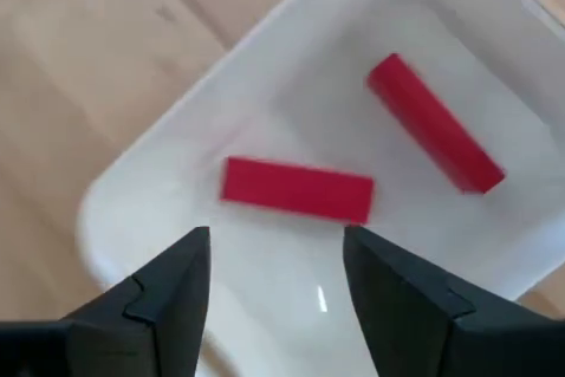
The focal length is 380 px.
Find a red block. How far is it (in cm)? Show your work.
Position in the image: (462, 158)
Opposite edges: (379, 65), (489, 189)
Span in pixels = sqrt((489 - 379)**2 + (189 - 65)**2) = 166 px
Real span ~ 7.9 cm
Depth = focal length * real span / span in pixels = 380 * 7.9 / 166 = 18.1 cm
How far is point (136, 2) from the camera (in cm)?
22.6
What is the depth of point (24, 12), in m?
0.238
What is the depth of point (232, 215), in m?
0.214
